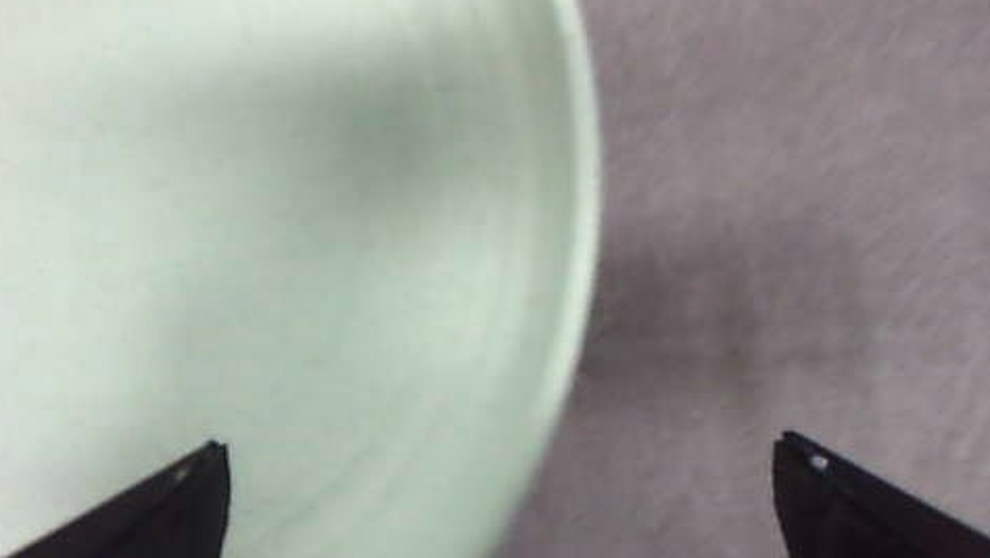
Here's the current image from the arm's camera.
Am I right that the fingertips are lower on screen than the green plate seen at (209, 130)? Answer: yes
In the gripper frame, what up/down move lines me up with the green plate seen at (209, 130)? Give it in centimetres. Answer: up 3.0 centimetres
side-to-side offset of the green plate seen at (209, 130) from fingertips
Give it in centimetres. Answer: left 6.2 centimetres
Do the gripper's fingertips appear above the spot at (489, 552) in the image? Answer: yes
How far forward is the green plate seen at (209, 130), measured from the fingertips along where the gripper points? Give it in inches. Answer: about 3.3 inches
